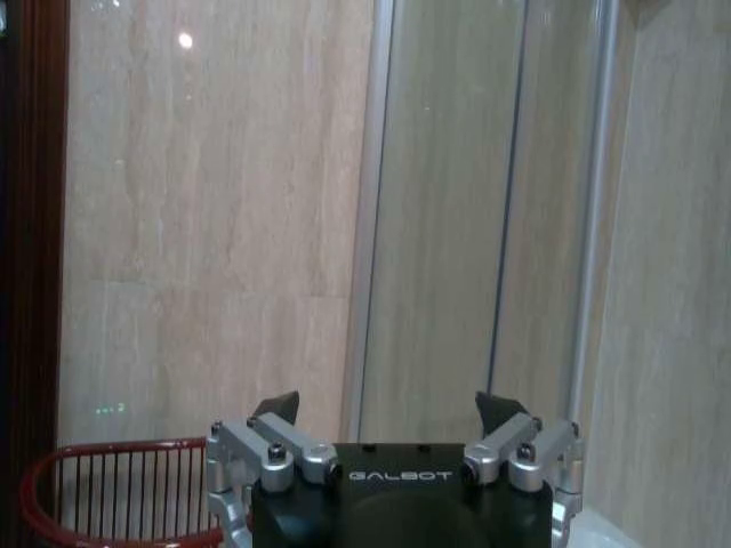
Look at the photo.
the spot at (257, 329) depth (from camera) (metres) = 0.716
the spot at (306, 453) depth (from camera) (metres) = 0.132
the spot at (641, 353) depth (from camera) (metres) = 1.030
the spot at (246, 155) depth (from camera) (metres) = 0.685
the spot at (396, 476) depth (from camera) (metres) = 0.131
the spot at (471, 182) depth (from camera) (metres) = 0.516
